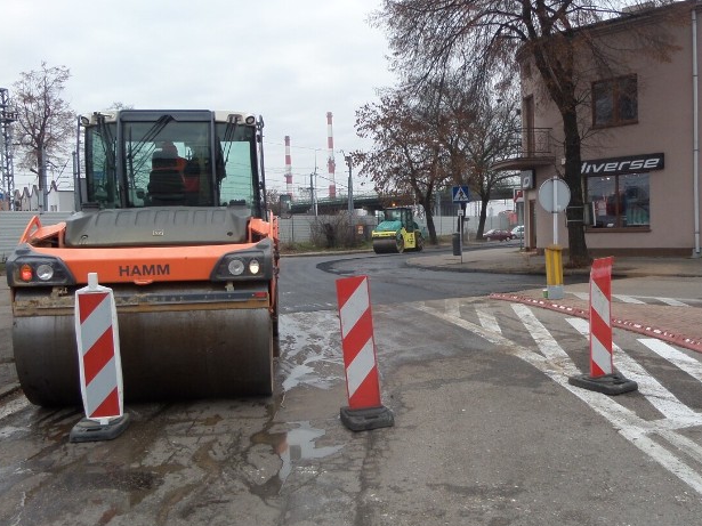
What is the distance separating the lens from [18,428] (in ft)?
20.2

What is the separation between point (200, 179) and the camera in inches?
301

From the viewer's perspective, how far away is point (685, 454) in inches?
187

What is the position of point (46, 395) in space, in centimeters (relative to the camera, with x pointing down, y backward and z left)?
(111, -614, 255)

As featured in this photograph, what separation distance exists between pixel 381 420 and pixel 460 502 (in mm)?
1615

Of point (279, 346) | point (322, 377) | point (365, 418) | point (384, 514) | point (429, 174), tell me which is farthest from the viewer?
point (429, 174)

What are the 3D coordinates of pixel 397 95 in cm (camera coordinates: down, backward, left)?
(-1088, -4592, -306)

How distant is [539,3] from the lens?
1947 centimetres

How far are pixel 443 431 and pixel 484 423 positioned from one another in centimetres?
39

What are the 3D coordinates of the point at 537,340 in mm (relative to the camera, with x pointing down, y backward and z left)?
(1032, -9277, -2473)

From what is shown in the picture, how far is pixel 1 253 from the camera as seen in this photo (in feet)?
101

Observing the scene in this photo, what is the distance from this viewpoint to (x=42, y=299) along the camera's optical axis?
5.70 m

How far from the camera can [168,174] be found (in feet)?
25.0

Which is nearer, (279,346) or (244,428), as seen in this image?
(244,428)

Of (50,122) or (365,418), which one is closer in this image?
(365,418)

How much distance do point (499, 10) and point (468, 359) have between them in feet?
48.2

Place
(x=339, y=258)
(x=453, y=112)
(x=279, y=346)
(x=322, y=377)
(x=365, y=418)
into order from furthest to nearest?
(x=339, y=258)
(x=453, y=112)
(x=279, y=346)
(x=322, y=377)
(x=365, y=418)

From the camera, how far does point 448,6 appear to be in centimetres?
1990

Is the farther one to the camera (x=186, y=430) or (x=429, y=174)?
(x=429, y=174)

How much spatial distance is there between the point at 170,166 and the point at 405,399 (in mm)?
3486

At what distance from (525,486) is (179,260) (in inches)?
125

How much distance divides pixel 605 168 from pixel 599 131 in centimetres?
129

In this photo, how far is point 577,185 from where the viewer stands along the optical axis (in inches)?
830
